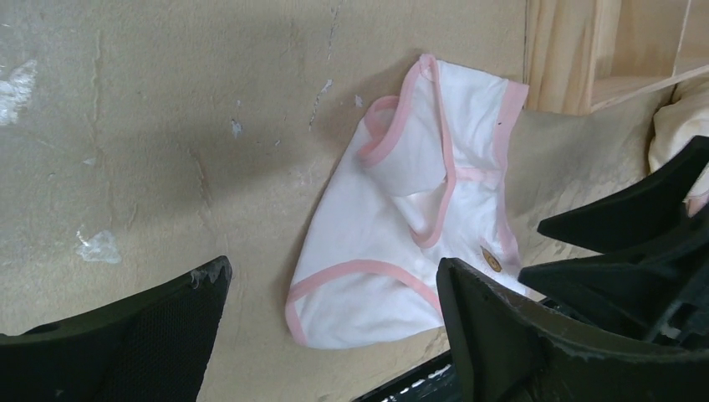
Is the underwear @ 410,211 inside 3 cm of the manipulator's finger tips?
no

Is the fabric @ 680,119 inside 29 cm of the manipulator's finger tips?
no

